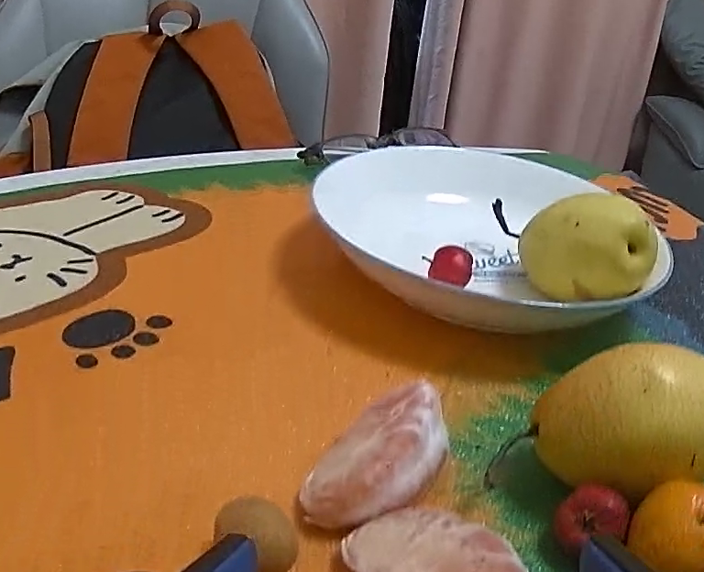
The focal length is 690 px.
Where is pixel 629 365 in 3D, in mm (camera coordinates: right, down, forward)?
(95, 26, 219)

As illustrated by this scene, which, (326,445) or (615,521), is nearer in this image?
(615,521)

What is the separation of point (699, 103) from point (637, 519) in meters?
2.10

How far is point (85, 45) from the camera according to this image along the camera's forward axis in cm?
75.3

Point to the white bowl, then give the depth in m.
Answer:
[374,214], 0.401 m

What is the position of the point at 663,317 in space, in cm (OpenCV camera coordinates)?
(17.9, 1.5, 36.6)

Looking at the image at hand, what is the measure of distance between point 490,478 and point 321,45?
2.265 ft

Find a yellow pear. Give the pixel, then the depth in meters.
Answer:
(589,246), 0.314 meters

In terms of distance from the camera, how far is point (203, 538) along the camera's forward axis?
8.34 inches

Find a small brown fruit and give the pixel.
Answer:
[257, 522]

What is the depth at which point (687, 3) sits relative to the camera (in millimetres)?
1889

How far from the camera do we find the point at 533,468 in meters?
0.25

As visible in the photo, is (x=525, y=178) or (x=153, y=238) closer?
(x=153, y=238)

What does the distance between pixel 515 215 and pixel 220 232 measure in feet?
0.61

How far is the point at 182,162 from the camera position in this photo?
1.660 feet

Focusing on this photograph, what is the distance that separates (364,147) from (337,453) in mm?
327

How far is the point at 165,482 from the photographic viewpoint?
23.2 cm

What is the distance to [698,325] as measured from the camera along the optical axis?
0.36m

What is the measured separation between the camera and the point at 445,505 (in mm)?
233

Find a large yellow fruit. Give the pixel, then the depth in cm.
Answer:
(640, 420), 20.8 cm

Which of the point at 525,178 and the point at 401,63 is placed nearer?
the point at 525,178

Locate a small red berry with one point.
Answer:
(452, 264)
